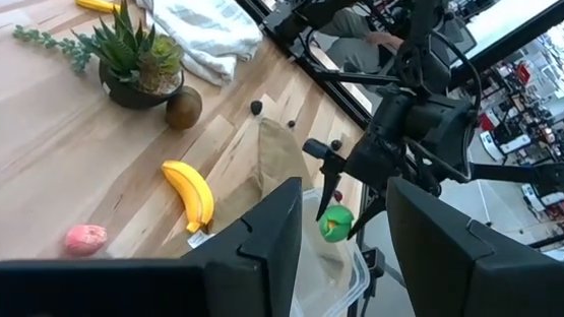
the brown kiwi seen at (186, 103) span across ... 1.8 inches
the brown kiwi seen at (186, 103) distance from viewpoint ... 18.2 inches
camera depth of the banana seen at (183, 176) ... 16.7 inches
